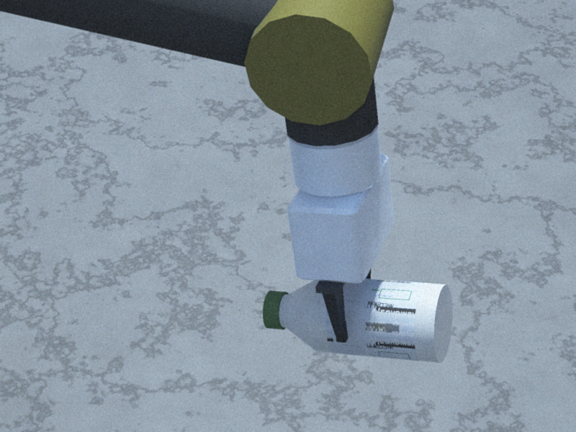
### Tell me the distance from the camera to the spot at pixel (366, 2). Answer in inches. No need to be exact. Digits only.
37

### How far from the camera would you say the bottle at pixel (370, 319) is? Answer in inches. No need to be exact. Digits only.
41

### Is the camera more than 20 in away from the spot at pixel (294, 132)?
yes

